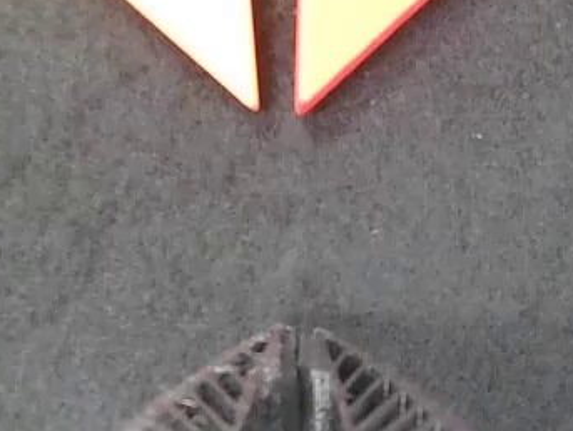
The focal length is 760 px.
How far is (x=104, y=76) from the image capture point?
13.6 cm

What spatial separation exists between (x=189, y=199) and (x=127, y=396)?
0.04 meters

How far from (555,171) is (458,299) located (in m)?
0.03

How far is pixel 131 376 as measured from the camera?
0.438 ft

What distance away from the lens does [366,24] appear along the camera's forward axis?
0.420 ft

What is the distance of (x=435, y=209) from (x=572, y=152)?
0.03 metres

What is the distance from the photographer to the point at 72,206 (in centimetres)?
13.6

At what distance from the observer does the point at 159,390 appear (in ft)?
0.43

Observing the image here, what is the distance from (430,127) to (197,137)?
0.04m

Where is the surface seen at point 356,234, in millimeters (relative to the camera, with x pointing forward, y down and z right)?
(136, 3, 13)

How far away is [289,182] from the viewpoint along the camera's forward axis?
0.449 ft

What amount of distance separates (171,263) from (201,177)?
1.6 centimetres

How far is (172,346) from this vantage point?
0.13 meters

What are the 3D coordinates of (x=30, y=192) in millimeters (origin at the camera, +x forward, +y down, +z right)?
(136, -4, -44)

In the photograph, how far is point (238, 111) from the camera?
0.14m

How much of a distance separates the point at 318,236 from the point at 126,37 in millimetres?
48

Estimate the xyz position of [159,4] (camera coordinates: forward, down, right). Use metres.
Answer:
(0.127, -0.034, -0.020)

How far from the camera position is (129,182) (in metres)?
0.14
